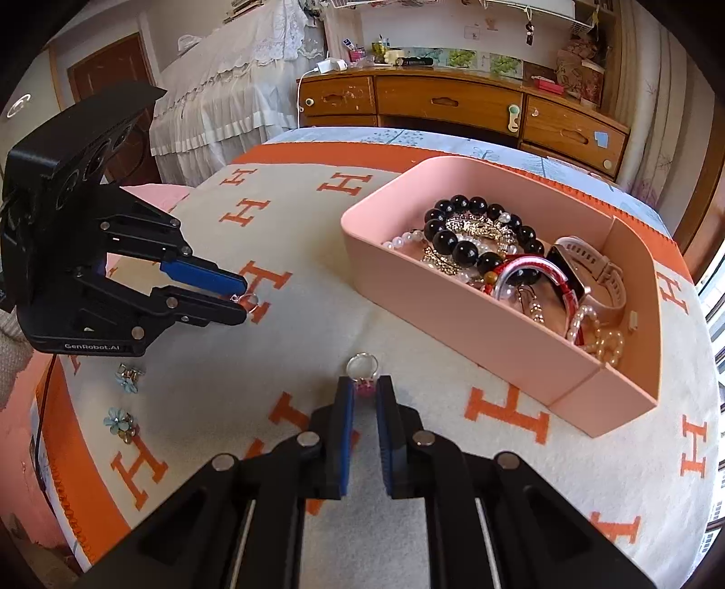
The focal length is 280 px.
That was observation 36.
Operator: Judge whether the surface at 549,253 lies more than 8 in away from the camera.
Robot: No
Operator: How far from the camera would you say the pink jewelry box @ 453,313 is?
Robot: 4.6 in
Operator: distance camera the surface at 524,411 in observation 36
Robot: 4.4 in
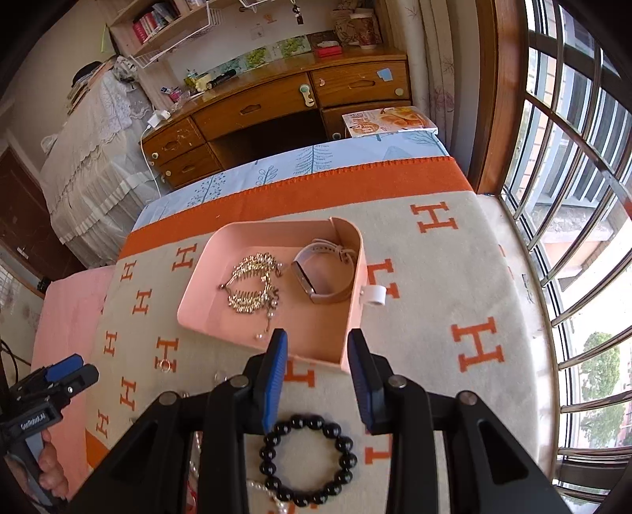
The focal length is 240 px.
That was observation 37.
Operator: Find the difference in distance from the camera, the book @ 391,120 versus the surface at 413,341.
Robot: 14.3 in
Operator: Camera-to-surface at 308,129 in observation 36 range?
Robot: 16.5 in
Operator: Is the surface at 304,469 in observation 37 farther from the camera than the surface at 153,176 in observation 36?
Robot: No
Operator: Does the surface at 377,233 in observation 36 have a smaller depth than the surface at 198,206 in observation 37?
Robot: Yes
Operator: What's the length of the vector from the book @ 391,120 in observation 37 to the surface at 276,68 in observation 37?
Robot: 22.3 in
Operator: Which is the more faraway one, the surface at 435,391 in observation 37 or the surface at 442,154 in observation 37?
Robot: The surface at 442,154 in observation 37
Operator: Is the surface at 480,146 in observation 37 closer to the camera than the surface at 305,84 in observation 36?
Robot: Yes
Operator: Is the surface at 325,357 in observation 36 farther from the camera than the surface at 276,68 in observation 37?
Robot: No
